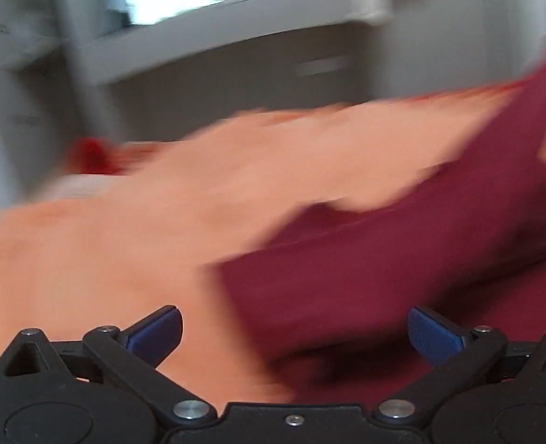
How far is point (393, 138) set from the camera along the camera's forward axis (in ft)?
1.600

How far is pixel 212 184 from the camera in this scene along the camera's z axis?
0.488 metres

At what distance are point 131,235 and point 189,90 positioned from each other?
5.982 feet

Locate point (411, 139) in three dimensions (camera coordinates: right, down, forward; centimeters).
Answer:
(20.2, -12.2, 47.4)

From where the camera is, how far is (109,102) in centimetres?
160.0

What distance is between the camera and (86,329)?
27.7 cm

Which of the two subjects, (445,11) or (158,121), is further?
(158,121)

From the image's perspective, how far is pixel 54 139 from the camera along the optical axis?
183.1 cm

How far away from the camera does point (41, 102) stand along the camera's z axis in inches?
67.06

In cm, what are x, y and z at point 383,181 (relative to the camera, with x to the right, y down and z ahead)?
(13.3, -4.8, 40.6)

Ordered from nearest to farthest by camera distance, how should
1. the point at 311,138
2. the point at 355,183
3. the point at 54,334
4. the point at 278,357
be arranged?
1. the point at 278,357
2. the point at 54,334
3. the point at 355,183
4. the point at 311,138

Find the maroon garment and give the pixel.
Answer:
[385, 271]

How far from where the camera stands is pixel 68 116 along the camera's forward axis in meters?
2.002

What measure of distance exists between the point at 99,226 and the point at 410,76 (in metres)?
1.636

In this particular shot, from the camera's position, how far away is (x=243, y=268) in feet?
0.950

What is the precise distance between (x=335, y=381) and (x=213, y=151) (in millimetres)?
423

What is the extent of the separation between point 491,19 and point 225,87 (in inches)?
64.57

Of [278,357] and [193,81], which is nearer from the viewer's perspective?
[278,357]
